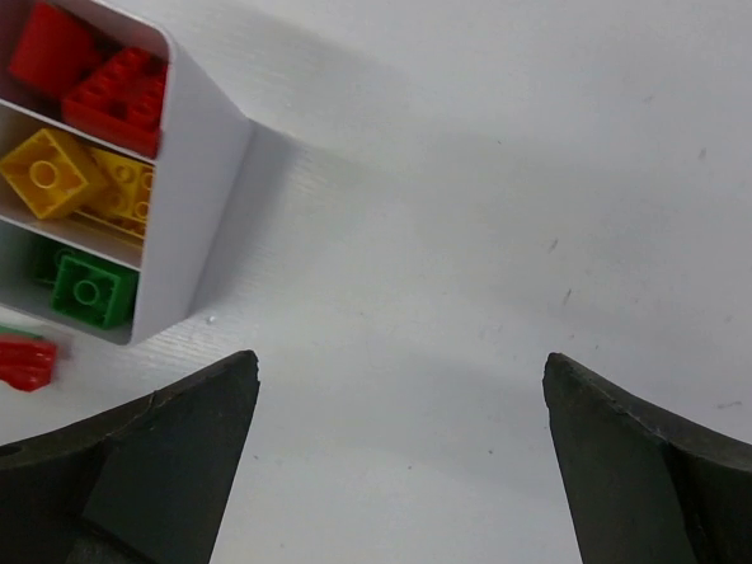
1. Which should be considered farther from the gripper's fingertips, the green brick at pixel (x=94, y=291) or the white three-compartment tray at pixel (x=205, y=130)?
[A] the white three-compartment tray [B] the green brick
B
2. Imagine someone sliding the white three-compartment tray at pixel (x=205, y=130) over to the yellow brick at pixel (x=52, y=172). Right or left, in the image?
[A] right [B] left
B
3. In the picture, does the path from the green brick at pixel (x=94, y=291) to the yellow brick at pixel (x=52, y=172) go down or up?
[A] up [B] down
A
